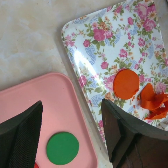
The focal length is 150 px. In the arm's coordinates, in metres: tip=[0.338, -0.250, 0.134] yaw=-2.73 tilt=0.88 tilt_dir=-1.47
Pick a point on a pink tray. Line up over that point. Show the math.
Pink tray: at (58, 99)
Going straight down, the gripper lands at: (50, 92)
Error right in the picture ≈ 0.014 m
Error up in the picture ≈ -0.013 m
Picture right, in the arm's axes = (cos(yaw), sin(yaw)) = (cos(-2.73), sin(-2.73)) = (-0.916, -0.400)
Picture up, in the arm's axes = (-sin(yaw), cos(yaw)) = (0.400, -0.916)
Move = error right × picture right + error up × picture up = 0.014 × (-0.916, -0.400) + (-0.013) × (0.400, -0.916) = (-0.018, 0.006) m
Goal = tip + move = (0.338, -0.250) + (-0.018, 0.006) = (0.320, -0.244) m
Length of the move = √((-0.018)² + 0.006²) = 0.019 m
Lined up before the move (within 0.02 m)? 0.019 < 0.02, so yes
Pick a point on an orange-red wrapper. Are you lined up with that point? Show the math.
Orange-red wrapper: at (125, 84)
Going straight down, the gripper lands at: (50, 92)
Error right in the picture ≈ 0.155 m
Error up in the picture ≈ 0.012 m
Picture right, in the arm's axes = (cos(yaw), sin(yaw)) = (cos(-2.73), sin(-2.73)) = (-0.916, -0.400)
Picture up, in the arm's axes = (-sin(yaw), cos(yaw)) = (0.400, -0.916)
Move = error right × picture right + error up × picture up = 0.155 × (-0.916, -0.400) + 0.012 × (0.400, -0.916) = (-0.137, -0.073) m
Goal = tip + move = (0.338, -0.250) + (-0.137, -0.073) = (0.201, -0.323) m
Length of the move = √((-0.137)² + (-0.073)²) = 0.155 m
Lined up (within 0.02 m)? 0.155 ≥ 0.02, so no
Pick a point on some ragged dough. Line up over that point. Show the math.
Ragged dough: at (155, 102)
Going straight down, the gripper lands at: (50, 92)
Error right in the picture ≈ 0.226 m
Error up in the picture ≈ -0.027 m
Picture right, in the arm's axes = (cos(yaw), sin(yaw)) = (cos(-2.73), sin(-2.73)) = (-0.916, -0.400)
Picture up, in the arm's axes = (-sin(yaw), cos(yaw)) = (0.400, -0.916)
Move = error right × picture right + error up × picture up = 0.226 × (-0.916, -0.400) + (-0.027) × (0.400, -0.916) = (-0.218, -0.066) m
Goal = tip + move = (0.338, -0.250) + (-0.218, -0.066) = (0.120, -0.316) m
Length of the move = √((-0.218)² + (-0.066)²) = 0.228 m
Lined up before the move (within 0.02 m)? 0.228 ≥ 0.02, so no
